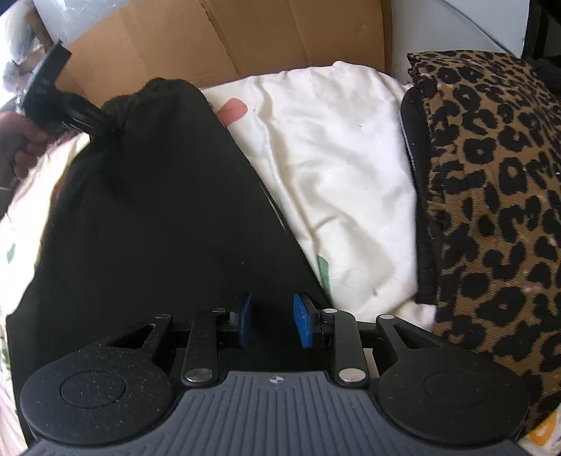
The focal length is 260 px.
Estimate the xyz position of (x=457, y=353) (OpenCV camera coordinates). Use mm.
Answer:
(52, 34, 57)

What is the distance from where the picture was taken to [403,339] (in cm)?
7.6

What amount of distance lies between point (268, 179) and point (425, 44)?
26.8cm

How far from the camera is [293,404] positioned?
0.05 meters

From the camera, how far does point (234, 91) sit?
31.5 cm

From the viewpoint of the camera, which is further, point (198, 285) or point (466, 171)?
point (198, 285)

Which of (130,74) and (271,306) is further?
(130,74)

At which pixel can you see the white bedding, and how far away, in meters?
[333, 158], 0.214 meters

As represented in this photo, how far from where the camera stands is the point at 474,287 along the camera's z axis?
10.4 centimetres

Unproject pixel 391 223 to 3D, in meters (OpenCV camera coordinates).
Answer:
(0.079, -0.010, 0.170)

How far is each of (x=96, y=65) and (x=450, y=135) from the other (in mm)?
680

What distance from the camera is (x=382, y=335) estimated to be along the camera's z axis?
7.7cm

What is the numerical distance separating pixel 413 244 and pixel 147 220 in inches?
8.75

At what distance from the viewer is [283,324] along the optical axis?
0.490 feet

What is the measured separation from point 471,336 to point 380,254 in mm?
82

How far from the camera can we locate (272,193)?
209 millimetres

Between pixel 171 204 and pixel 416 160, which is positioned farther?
pixel 171 204

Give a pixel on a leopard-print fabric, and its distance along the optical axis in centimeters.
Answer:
[491,210], 9.9 centimeters

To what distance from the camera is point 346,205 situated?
19.1 centimetres
